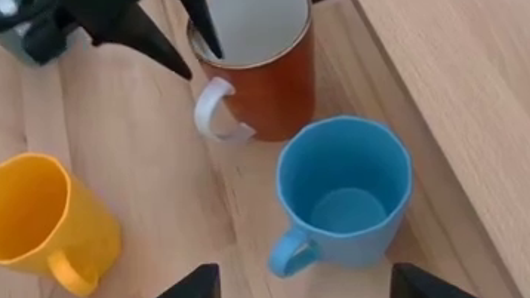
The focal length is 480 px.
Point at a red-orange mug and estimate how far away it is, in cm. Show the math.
Position in the image: (273, 77)
Opposite edges: (198, 58), (312, 54)
Apparent span = sqrt((312 - 198)^2 + (58 - 54)^2) = 114 px
Physical span ≈ 8.6 cm
Distance = focal length * physical span / apparent span = 480 * 8.6 / 114 = 36.2 cm
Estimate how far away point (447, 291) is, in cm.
8.9
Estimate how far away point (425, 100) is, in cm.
26.8
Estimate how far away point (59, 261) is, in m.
0.347
